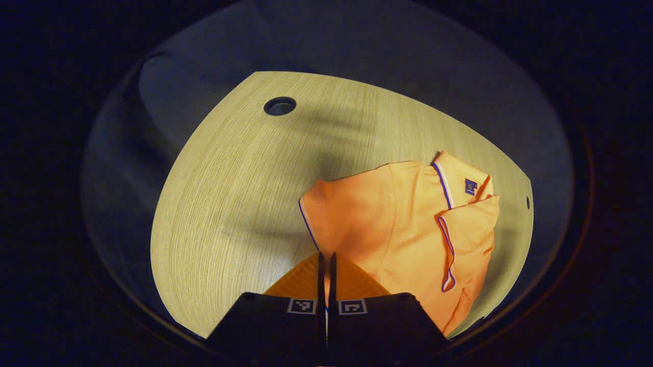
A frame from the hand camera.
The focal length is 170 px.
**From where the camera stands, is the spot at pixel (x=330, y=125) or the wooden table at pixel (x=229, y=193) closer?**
The wooden table at pixel (x=229, y=193)

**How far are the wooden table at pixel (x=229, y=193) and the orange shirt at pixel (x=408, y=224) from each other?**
Approximately 0.238m

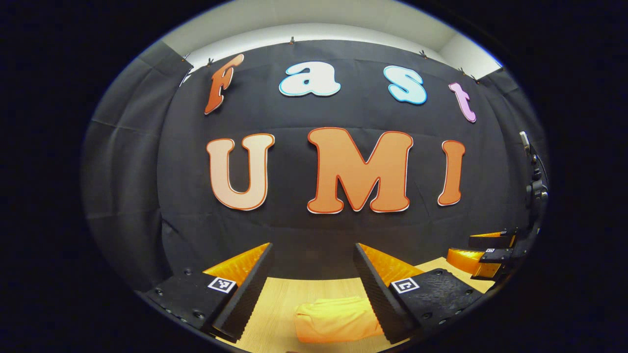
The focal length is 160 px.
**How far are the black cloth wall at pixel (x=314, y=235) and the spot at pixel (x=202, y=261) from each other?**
Approximately 0.566m

